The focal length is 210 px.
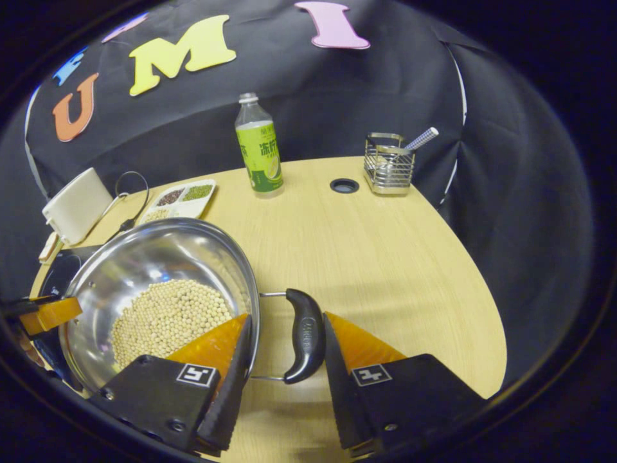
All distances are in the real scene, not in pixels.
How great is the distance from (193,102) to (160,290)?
0.574 m

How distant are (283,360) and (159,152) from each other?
70.4cm

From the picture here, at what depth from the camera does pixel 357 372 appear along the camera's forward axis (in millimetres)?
66

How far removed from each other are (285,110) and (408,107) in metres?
0.393

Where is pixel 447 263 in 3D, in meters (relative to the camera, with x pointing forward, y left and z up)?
(0.228, -0.190, -0.047)

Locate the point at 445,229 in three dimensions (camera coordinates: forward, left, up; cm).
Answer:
(27.7, -22.1, 0.5)

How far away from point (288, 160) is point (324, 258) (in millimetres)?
464

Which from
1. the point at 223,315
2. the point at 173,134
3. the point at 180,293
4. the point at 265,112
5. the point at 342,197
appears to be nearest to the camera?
the point at 223,315

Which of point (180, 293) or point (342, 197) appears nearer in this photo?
point (180, 293)

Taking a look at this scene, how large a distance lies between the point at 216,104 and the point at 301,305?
612 millimetres

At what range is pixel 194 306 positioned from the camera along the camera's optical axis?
0.623 feet

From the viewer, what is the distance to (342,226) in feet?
0.977

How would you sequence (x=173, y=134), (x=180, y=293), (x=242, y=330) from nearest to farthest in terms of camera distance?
(x=242, y=330), (x=180, y=293), (x=173, y=134)

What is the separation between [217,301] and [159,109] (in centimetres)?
65.3

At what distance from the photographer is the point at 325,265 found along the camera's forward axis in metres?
0.246

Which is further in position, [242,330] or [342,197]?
[342,197]

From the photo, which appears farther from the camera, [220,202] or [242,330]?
[220,202]

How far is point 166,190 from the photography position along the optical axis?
449 mm

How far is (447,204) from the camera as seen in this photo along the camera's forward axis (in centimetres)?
73.5

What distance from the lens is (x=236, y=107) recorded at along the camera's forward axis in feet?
1.499

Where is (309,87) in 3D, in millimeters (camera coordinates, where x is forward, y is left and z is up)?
(443, -20, 459)

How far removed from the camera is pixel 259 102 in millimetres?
460

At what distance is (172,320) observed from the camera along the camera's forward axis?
173 mm
